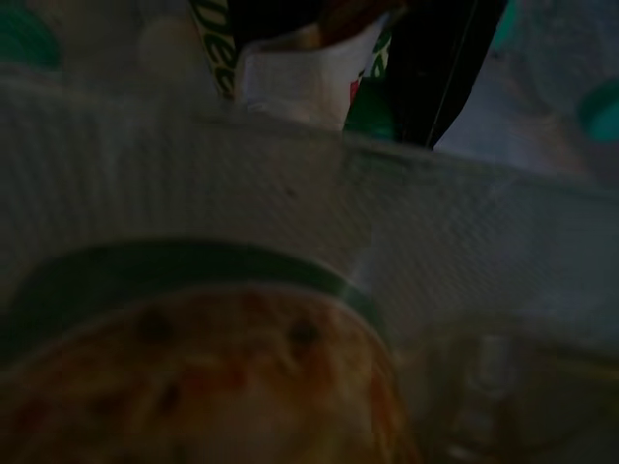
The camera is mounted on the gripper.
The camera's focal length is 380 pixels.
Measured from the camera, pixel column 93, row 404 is 92 millimeters away.
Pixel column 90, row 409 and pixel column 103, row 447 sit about 9 millimeters from each other.
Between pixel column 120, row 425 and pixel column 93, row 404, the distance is 8 millimeters.
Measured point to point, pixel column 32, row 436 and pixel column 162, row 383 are 28 millimeters apart.
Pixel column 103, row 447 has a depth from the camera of 89 millimeters.
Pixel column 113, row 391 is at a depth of 95 millimeters.
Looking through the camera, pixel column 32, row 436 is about 84 millimeters away.
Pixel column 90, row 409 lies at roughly 92 millimeters from the camera.
